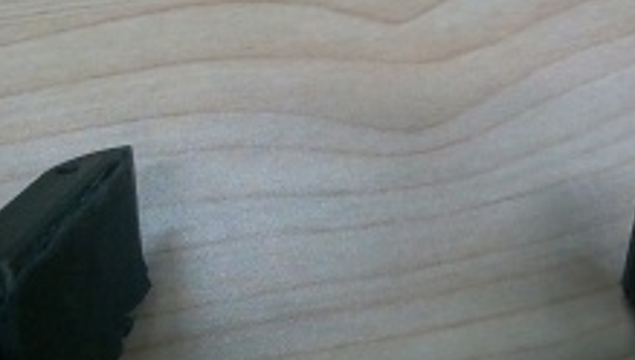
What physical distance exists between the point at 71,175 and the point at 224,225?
39 millimetres

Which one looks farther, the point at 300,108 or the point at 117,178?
the point at 300,108

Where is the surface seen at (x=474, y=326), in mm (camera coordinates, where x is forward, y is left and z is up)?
(108, -27, -25)

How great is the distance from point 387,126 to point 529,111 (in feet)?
0.089

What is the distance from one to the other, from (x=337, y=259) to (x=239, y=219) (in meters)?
0.020

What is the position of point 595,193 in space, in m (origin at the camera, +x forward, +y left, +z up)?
(0.116, -0.052, -0.002)

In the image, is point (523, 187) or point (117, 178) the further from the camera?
point (523, 187)

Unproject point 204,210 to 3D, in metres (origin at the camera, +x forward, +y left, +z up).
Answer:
(0.118, 0.021, -0.006)

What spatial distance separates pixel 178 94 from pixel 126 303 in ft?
0.157

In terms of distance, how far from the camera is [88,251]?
0.254ft

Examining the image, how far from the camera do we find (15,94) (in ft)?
0.402

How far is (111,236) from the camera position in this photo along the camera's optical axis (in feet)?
0.271

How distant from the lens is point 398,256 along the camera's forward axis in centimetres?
11.4

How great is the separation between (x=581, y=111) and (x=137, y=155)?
0.085m

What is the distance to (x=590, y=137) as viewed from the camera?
0.385ft

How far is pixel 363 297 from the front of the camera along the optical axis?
111 mm

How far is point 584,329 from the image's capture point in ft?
0.352

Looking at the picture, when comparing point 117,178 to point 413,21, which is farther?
point 413,21

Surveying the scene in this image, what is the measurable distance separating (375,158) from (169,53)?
0.151 ft

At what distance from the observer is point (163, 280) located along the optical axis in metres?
0.114

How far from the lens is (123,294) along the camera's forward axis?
86mm
